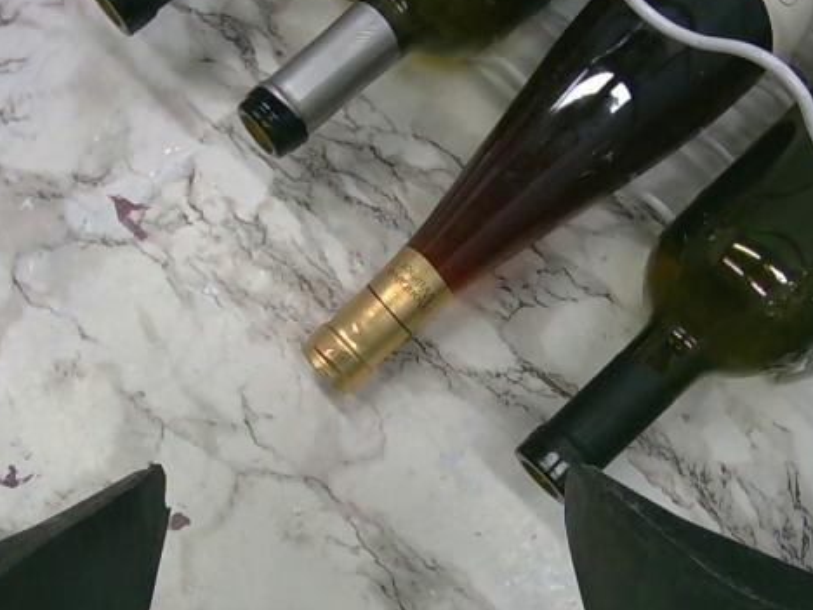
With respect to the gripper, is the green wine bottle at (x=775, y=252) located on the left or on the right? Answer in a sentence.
With respect to the fingers, the green wine bottle at (x=775, y=252) is located on the right.
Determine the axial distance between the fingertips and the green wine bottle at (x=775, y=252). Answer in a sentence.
The remaining forward travel before the fingers are even with the green wine bottle at (x=775, y=252) is 0.12 m.
